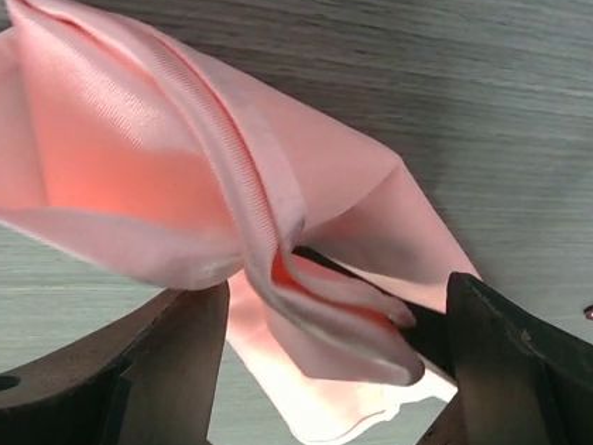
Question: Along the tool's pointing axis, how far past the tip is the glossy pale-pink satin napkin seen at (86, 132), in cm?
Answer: 1.2 cm.

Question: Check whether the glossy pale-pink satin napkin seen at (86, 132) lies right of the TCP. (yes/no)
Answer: No.

